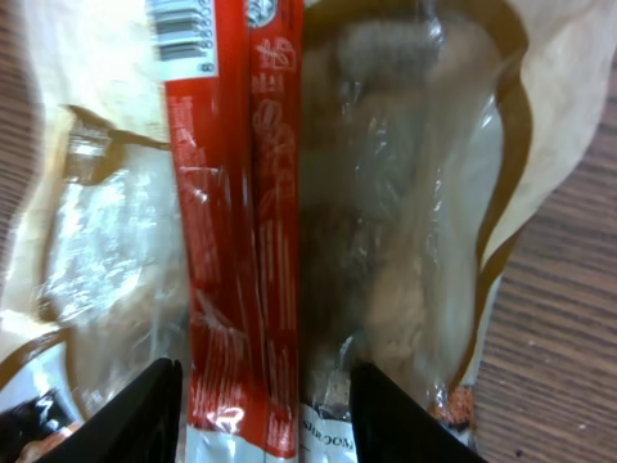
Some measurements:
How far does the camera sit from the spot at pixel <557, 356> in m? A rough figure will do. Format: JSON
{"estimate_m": 0.12}

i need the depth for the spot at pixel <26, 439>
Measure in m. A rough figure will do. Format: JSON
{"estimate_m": 0.11}

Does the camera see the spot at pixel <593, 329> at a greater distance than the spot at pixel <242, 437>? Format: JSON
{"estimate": true}

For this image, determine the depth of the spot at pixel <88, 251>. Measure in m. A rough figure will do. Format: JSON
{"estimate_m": 0.11}

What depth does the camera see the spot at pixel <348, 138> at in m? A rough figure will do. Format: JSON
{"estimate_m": 0.10}

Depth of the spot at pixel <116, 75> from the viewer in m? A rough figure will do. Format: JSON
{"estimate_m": 0.10}

